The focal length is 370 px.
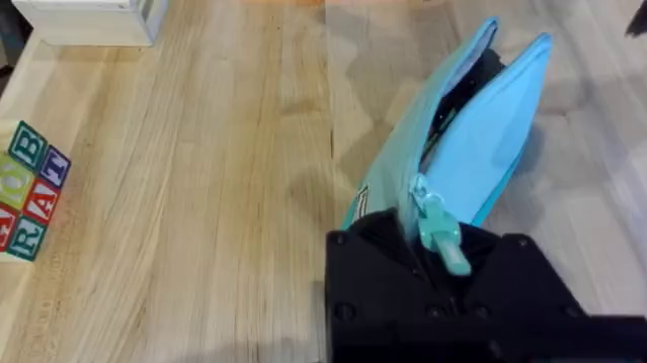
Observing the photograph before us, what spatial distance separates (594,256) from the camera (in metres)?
0.274

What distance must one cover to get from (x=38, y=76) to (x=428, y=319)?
436 millimetres

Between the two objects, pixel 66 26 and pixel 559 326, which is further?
pixel 66 26

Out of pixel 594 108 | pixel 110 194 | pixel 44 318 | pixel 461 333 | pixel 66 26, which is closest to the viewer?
pixel 461 333

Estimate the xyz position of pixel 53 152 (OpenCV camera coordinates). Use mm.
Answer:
(-220, -24, 299)

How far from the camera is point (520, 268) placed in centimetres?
12.1

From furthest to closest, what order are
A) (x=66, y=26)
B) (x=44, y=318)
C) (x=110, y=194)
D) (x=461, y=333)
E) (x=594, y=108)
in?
(x=66, y=26) → (x=594, y=108) → (x=110, y=194) → (x=44, y=318) → (x=461, y=333)

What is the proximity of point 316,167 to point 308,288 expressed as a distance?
0.102 m

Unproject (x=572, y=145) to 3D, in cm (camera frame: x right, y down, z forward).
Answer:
(21.4, -3.1, 31.9)

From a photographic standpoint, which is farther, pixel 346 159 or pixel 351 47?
pixel 351 47

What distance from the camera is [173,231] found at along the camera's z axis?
290 mm

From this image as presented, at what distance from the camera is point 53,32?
375 mm

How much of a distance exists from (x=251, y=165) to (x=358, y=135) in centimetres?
9.7

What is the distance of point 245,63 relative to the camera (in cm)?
37.0

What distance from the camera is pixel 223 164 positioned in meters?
0.317

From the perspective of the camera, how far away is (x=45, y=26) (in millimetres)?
369

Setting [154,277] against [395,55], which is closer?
[154,277]

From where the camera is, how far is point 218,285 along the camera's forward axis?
26.9cm

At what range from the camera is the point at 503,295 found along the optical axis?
0.108 m

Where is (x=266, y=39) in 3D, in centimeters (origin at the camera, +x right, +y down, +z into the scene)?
(-5.9, -14.7, 38.5)

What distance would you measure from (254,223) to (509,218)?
0.200 metres

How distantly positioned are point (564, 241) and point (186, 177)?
304mm

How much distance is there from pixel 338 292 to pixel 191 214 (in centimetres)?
21.5
